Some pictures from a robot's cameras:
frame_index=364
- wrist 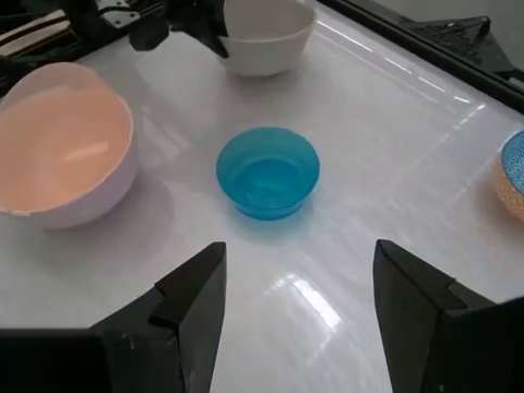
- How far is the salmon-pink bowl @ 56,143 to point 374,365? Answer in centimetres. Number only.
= 45.0
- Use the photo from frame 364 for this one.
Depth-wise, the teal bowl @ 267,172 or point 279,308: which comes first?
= point 279,308
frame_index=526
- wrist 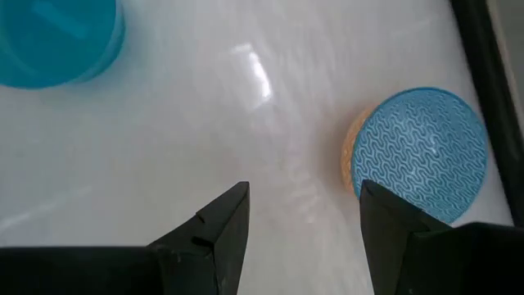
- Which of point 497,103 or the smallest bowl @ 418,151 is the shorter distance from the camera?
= smallest bowl @ 418,151
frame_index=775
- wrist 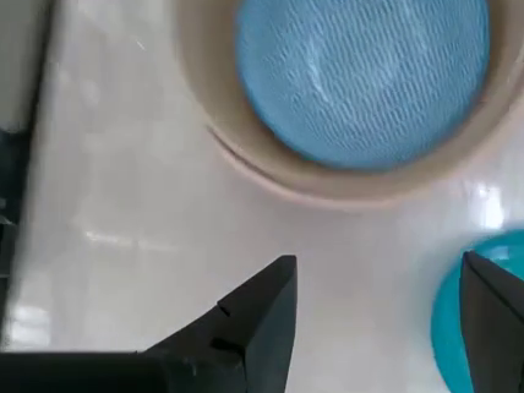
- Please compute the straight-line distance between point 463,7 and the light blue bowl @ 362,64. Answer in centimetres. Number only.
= 5.6
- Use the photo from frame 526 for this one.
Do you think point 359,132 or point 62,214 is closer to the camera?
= point 359,132
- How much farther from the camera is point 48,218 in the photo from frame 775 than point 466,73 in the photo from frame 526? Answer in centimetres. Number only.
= 7.9
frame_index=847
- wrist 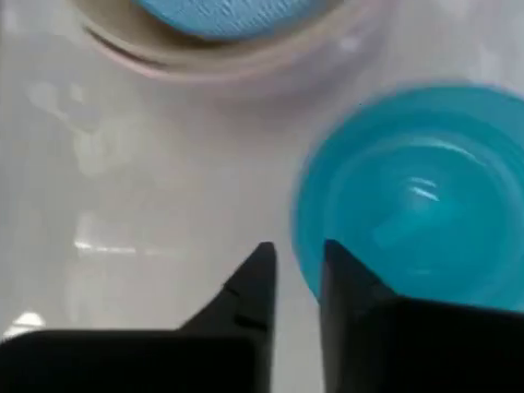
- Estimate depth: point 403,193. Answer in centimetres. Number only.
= 20.9
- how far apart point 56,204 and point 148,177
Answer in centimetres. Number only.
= 9.2
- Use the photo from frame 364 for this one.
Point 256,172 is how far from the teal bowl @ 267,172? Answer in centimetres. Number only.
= 1.6
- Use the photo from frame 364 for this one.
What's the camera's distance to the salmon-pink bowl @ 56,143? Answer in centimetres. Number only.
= 43.9
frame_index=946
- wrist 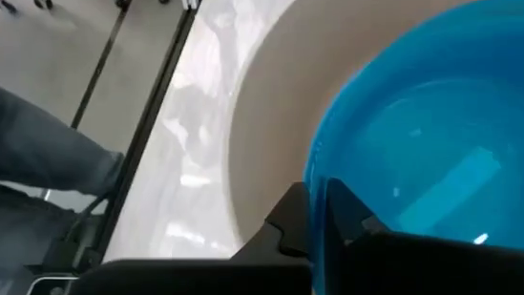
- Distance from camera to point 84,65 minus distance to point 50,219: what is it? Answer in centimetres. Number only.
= 131.9
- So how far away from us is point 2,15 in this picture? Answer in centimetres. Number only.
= 289.0
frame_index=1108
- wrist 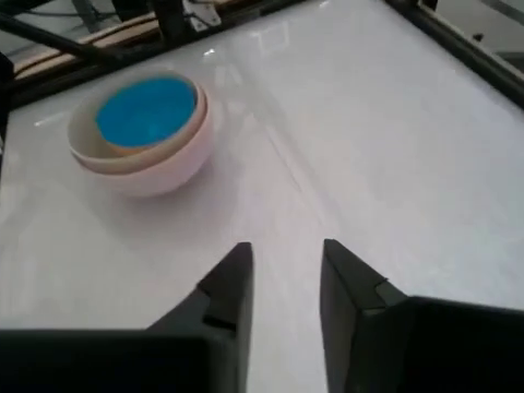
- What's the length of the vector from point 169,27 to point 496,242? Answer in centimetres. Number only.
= 62.0
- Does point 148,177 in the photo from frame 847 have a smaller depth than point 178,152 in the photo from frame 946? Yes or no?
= Yes.
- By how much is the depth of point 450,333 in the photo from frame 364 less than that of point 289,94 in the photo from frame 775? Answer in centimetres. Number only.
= 15.2
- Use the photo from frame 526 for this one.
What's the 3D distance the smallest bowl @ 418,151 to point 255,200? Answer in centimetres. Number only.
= 15.3
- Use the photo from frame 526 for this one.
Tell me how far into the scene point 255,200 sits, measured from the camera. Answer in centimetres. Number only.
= 26.3
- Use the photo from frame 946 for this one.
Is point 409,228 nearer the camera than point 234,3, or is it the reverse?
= point 409,228
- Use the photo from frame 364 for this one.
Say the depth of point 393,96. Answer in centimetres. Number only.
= 54.7
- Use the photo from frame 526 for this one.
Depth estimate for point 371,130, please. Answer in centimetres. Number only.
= 21.1
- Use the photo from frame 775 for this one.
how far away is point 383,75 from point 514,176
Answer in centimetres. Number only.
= 13.2
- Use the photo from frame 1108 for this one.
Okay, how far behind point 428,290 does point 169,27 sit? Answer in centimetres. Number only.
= 28.3
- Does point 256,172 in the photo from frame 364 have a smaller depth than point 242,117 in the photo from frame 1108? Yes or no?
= Yes.
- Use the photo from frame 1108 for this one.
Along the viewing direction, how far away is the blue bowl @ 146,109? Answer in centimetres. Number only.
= 46.8
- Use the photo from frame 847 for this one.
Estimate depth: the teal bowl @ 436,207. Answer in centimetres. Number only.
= 20.4
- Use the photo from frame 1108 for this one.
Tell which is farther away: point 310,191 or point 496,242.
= point 310,191
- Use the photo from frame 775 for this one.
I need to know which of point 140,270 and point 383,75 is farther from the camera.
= point 140,270
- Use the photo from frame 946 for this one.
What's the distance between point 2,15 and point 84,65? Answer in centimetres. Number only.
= 169.5
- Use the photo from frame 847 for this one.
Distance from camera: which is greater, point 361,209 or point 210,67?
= point 361,209
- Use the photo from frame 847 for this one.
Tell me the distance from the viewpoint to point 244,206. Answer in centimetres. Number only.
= 23.7
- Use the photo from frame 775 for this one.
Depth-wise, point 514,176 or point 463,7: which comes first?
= point 463,7
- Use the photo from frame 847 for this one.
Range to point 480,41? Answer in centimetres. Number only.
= 20.8
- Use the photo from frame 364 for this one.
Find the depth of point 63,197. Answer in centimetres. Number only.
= 42.0
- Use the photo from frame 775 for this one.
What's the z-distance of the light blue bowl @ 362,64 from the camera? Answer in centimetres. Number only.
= 20.0
